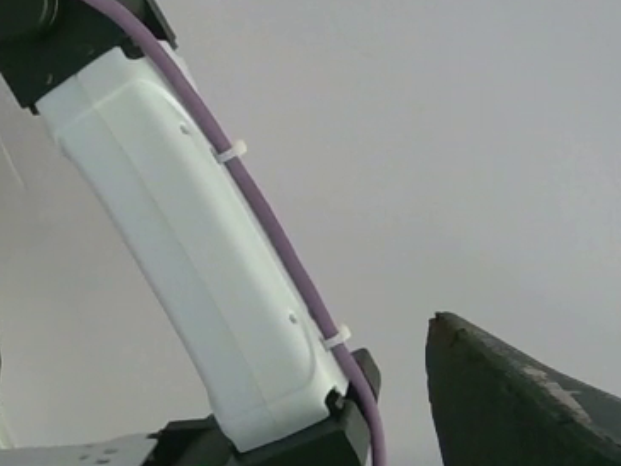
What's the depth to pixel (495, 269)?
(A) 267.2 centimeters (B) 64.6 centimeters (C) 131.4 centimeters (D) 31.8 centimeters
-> (B)
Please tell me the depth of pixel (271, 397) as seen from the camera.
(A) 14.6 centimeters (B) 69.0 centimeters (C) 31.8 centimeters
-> (C)
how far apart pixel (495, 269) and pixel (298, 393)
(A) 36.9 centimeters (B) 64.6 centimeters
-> (A)
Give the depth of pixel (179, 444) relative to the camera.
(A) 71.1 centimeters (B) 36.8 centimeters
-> (B)
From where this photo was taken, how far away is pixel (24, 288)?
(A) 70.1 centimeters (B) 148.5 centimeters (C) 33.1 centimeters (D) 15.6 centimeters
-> (A)
